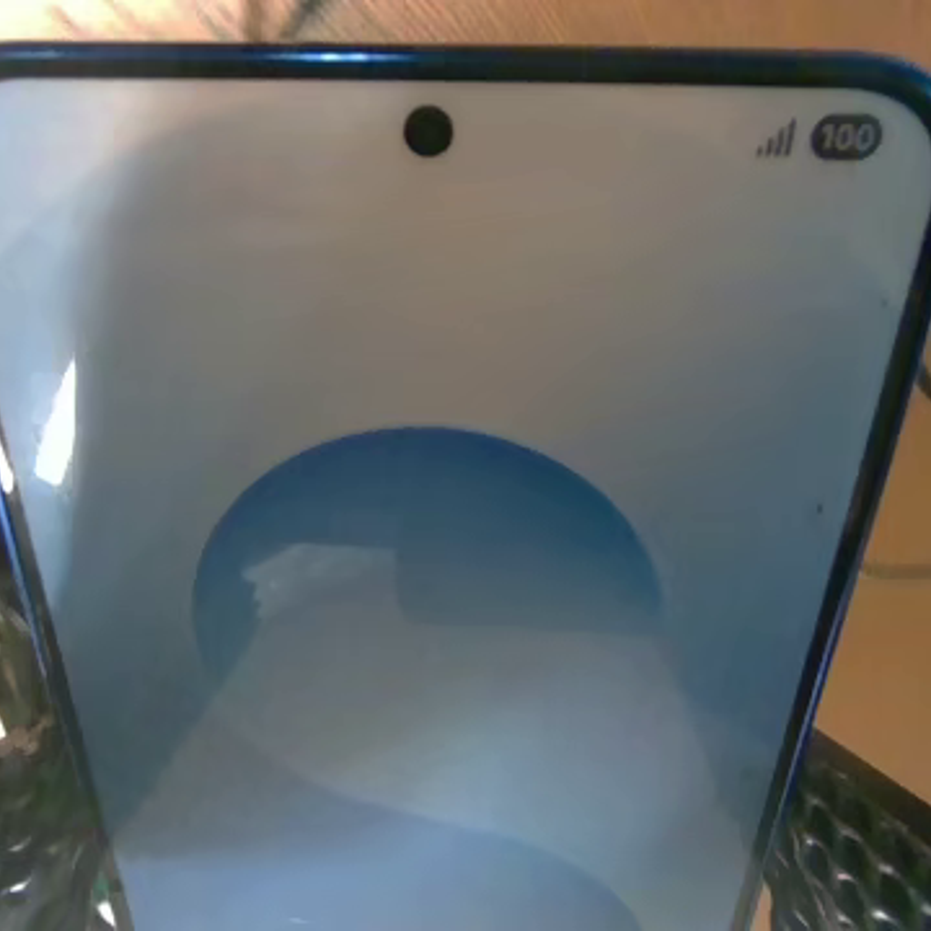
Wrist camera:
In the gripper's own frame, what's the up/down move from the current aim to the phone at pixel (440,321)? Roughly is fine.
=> In the wrist view, the vertical jog that puts the tool tip in line with the phone is 5 centimetres up.
